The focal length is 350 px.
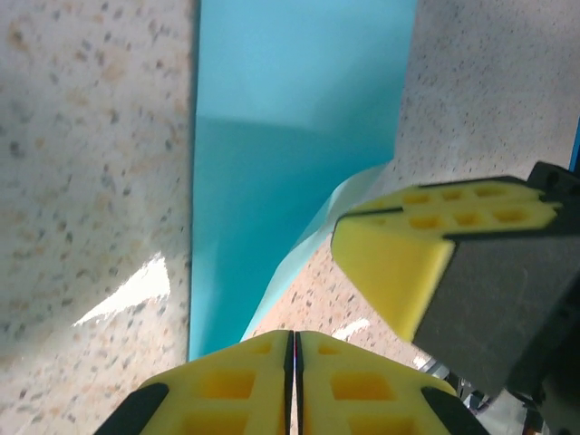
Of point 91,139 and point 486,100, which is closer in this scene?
point 91,139

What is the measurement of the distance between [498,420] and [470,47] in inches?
20.75

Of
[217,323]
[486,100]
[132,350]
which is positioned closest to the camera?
[132,350]

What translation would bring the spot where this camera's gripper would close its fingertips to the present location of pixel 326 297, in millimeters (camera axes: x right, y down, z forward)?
(17, 6, 85)

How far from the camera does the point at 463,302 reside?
0.097m

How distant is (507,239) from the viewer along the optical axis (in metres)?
0.089

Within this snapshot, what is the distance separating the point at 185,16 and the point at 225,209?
0.062 m

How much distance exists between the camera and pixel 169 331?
122 mm

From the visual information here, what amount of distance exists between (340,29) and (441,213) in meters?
0.090

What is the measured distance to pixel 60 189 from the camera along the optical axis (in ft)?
0.301

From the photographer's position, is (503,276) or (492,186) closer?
(503,276)

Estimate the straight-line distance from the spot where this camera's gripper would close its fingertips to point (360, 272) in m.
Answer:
0.033

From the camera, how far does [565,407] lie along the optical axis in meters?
0.103

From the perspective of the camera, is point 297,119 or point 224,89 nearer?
point 224,89

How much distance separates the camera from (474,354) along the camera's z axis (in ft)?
0.336

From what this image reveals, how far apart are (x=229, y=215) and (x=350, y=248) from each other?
1.78 inches

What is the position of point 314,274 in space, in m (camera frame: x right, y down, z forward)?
(0.012, 0.027, 0.168)

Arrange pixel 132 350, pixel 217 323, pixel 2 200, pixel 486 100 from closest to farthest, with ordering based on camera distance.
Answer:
pixel 2 200
pixel 132 350
pixel 217 323
pixel 486 100

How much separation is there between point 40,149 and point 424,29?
18.7 cm

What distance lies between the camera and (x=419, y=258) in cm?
9.7

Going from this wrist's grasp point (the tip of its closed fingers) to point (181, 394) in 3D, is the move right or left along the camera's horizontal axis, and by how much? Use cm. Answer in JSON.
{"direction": "left", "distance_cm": 2.0}

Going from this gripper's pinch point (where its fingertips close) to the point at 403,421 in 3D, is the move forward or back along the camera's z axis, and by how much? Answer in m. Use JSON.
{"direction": "back", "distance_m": 0.037}

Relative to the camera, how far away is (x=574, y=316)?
0.319 feet

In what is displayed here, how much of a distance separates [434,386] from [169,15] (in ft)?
0.373

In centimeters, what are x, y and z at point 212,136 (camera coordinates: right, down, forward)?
(-2.6, -2.7, 11.8)

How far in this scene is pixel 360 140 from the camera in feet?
0.558

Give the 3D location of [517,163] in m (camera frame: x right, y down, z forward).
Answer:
(0.220, -0.052, 0.338)
